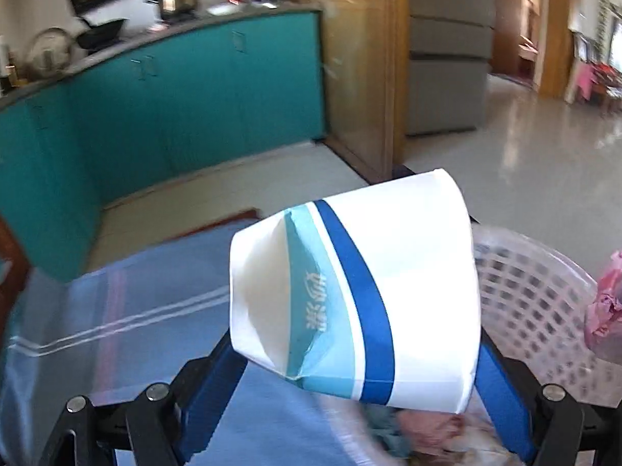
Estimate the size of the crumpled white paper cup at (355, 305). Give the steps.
True size ≈ 7.2 cm
Edges: (355, 191), (355, 399)
Size in pixels = 399 - 191 = 208 px
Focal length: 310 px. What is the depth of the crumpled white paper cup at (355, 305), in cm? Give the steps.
Depth = focal length · true size / size in pixels = 310 · 7.2 / 208 = 10.7 cm
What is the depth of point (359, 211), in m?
0.106
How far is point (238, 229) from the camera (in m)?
0.391
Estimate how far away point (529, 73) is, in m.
3.773
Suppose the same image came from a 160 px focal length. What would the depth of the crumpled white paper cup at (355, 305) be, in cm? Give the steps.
Depth = focal length · true size / size in pixels = 160 · 7.2 / 208 = 5.5 cm
